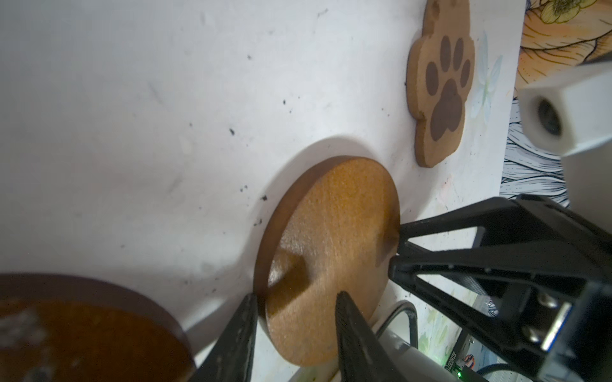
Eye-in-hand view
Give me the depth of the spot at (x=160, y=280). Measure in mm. 72 mm
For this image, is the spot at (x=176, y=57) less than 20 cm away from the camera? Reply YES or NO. YES
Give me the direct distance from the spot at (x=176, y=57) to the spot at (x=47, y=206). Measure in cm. 4.9 cm
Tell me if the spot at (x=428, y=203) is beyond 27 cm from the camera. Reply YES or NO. NO
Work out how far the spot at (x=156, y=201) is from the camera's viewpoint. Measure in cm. 6.7 cm
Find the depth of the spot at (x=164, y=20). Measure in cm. 6.1 cm
